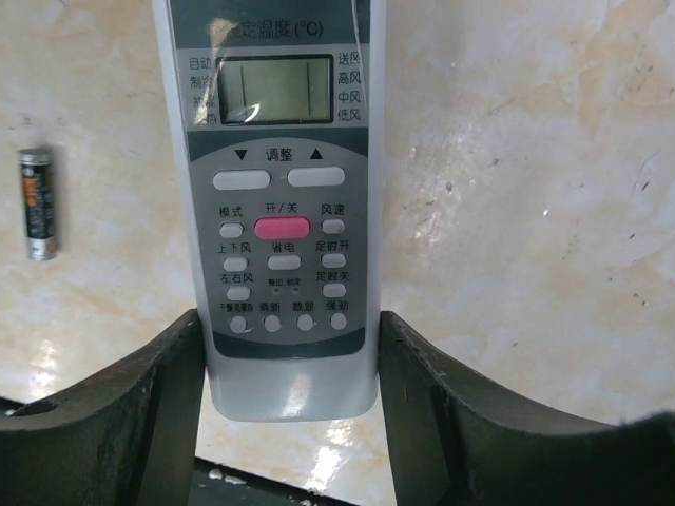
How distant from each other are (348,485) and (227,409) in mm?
107

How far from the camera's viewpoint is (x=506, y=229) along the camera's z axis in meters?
0.17

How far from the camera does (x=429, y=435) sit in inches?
3.39

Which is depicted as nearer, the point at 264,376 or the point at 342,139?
the point at 342,139

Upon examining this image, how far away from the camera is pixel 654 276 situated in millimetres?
180

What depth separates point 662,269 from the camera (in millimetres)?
180

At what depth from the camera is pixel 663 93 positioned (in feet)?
0.52

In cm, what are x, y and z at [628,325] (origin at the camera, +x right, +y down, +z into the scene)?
(11.5, 2.9, 18.8)

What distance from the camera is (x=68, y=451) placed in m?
0.05

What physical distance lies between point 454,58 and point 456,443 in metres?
0.13

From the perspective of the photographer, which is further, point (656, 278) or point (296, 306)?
point (656, 278)

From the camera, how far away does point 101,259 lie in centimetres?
17.7

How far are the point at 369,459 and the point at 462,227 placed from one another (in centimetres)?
11.6

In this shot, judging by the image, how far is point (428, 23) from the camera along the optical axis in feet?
0.49

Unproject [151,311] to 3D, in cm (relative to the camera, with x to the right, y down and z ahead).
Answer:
(-7.8, 2.4, 18.5)

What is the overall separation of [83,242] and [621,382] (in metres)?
0.23

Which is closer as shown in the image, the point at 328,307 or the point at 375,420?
the point at 328,307

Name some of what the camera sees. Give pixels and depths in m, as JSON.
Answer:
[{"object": "dark battery", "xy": [38, 202], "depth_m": 0.160}, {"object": "remote control", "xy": [287, 157], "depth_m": 0.114}]
